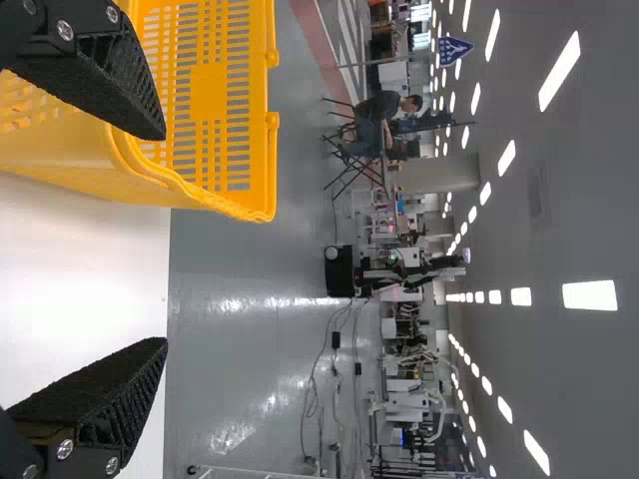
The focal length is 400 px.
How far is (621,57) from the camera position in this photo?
3.07 meters

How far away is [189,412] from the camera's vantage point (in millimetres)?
1803

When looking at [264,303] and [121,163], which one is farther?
[264,303]

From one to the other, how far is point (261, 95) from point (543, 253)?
5.35 m

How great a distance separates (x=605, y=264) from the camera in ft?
11.54

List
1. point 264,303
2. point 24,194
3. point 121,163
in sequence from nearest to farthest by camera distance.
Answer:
point 121,163, point 24,194, point 264,303

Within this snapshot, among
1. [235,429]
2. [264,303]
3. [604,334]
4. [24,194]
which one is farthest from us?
[604,334]

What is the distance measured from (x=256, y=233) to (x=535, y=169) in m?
4.07

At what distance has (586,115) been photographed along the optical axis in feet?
12.10

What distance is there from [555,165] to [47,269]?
16.687 feet

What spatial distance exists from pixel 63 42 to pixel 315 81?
190.12 inches

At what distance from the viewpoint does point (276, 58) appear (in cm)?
48.5

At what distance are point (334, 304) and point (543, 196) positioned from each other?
9.619ft

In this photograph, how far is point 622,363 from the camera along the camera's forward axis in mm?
3322

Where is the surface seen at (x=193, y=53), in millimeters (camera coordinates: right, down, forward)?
(-166, -234, 496)

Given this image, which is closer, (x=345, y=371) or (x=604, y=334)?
(x=604, y=334)

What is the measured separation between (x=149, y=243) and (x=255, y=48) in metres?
0.29

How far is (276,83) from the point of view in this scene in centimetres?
326.8

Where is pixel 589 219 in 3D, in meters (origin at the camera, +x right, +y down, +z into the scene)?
(2.566, -0.176, 3.768)

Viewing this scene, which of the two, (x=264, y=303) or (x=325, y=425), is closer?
(x=264, y=303)

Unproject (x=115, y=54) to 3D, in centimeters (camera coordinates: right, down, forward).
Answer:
(-7.2, -6.3, 13.4)

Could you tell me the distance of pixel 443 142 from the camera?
28.684 ft

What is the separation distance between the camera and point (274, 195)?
0.47m
